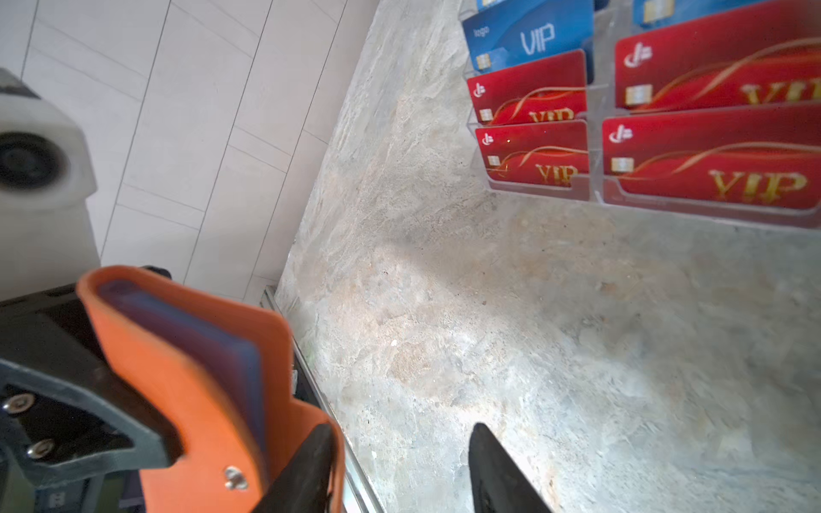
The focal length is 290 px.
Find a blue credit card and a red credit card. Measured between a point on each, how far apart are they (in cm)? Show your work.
Blue credit card: at (517, 33), depth: about 18.4 cm
Red credit card: at (534, 91), depth: about 19.0 cm
Gap in the image plane: about 3.5 cm
Depth gap = 19.0 - 18.4 = 0.6 cm
Straight-line distance = sqrt(gap in the image plane^2 + depth gap^2) = sqrt(3.5^2 + 0.6^2) = 3.6 cm
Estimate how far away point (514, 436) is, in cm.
20.6
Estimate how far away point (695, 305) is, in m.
0.15
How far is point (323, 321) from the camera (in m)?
0.46
